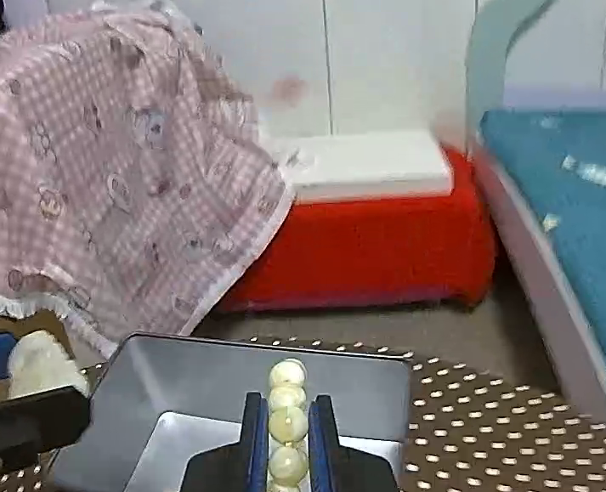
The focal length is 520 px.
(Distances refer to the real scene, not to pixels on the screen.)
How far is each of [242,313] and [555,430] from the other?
1.209 m

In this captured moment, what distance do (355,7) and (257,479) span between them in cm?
134.7

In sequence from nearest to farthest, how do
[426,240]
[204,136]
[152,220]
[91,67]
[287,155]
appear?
[91,67] → [152,220] → [204,136] → [426,240] → [287,155]

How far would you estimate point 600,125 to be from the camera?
4.087 ft

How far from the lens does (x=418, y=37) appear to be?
50.64 inches

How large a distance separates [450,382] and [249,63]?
3.996 ft

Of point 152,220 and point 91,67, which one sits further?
point 152,220

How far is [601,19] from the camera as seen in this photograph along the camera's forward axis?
119.1cm

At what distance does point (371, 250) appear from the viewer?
1.230 m

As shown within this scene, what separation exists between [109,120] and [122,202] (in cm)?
15.6

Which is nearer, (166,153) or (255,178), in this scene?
(166,153)

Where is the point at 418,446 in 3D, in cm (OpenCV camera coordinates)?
(6.2, 10.6, 26.0)

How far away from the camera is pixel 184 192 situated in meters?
1.114

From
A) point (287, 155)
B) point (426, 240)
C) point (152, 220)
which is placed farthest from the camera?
point (287, 155)

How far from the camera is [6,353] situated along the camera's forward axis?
16.0 centimetres

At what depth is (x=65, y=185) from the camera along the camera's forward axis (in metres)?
0.753

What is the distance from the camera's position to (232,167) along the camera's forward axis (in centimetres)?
116.7

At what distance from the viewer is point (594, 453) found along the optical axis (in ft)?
0.775

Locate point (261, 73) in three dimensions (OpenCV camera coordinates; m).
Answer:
(-0.109, -0.466, 1.362)

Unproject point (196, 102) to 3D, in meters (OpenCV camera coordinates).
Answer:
(-0.225, -0.309, 1.081)

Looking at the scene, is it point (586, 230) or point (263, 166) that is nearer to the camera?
point (586, 230)

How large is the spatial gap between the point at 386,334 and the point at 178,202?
2.012 feet

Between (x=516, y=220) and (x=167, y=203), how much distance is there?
742mm
